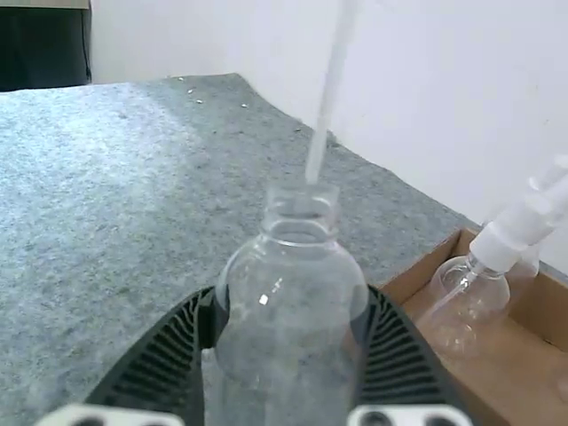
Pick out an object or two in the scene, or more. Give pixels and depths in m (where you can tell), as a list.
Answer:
- tube (327, 98): 0.595 m
- bottle (292, 303)
- box wall (426, 267): 0.337 m

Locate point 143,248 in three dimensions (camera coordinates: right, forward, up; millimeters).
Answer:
(-126, 339, -30)

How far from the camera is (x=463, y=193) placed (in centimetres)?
48.2

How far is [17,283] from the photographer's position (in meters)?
0.288

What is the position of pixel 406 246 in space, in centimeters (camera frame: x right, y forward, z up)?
(11.8, 41.3, -3.4)

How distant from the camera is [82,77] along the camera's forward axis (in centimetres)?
121.7

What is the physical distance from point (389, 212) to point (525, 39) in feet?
0.713

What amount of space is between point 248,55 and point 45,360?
1.927 ft

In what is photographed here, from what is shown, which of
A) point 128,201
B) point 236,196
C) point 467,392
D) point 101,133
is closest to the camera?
point 467,392

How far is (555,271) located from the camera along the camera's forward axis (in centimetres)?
42.4

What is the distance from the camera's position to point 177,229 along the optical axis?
0.368 metres

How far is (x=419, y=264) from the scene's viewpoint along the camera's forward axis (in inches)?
12.44

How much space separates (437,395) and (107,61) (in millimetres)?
1296

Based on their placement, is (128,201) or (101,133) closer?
(128,201)

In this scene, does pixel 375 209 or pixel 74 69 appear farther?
pixel 74 69

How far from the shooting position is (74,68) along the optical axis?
118.7 centimetres

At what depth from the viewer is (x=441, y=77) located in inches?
18.25

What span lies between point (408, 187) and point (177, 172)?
0.951 feet
